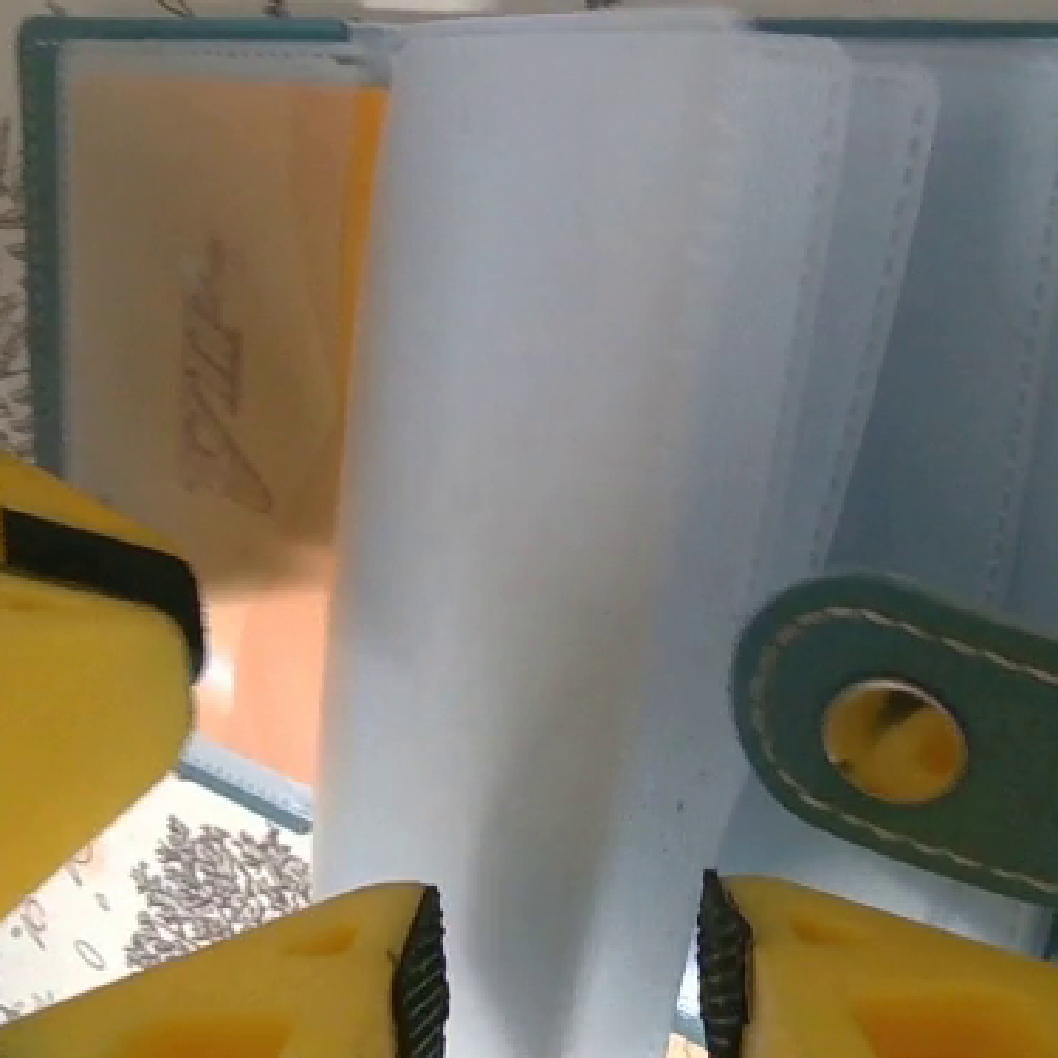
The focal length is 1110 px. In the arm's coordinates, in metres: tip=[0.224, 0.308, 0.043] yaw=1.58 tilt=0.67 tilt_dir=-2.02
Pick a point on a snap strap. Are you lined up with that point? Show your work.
Snap strap: at (1056, 751)
Spot straight below the gripper: (620, 891)
Error right in the picture ≈ 0.035 m
Error up in the picture ≈ 0.021 m
Picture right, in the arm's axes = (cos(yaw), sin(yaw)) = (cos(1.58), sin(1.58)) = (-0.009, 1.000)
Picture up, in the arm's axes = (-sin(yaw), cos(yaw)) = (-1.000, -0.009)
Move = error right * picture right + error up * picture up = 0.035 * (-0.009, 1.000) + 0.021 * (-1.000, -0.009) = (-0.021, 0.035) m
Target = tip + move = (0.224, 0.308) + (-0.021, 0.035) = (0.203, 0.343) m
Length of the move = sqrt((-0.021)^2 + 0.035^2) = 0.041 m
Lined up (within 0.02 m)? 0.041 >= 0.02, so no
